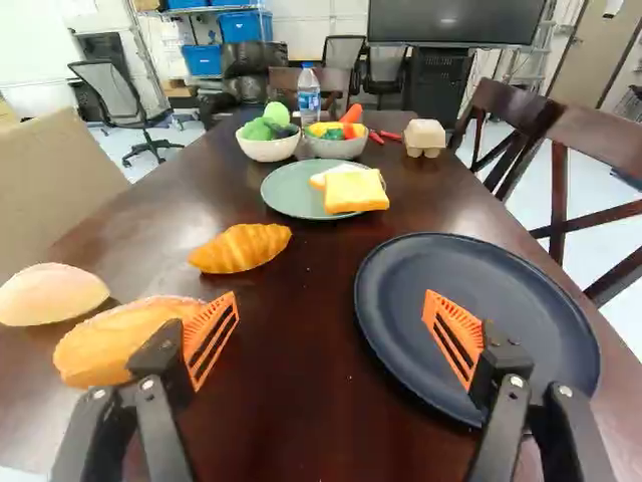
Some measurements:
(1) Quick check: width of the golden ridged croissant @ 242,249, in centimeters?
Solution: About 6.7 cm across.
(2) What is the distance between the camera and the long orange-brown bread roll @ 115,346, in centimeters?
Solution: Approximately 19.2 cm.
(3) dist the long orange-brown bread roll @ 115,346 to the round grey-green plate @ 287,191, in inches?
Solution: It comes to 14.8 in.
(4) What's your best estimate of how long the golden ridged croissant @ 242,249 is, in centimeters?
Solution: 14.4 cm, roughly.
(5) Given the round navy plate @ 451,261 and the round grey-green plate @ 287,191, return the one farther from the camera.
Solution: It would be the round grey-green plate.
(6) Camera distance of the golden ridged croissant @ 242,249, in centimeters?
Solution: 32.2 cm, roughly.
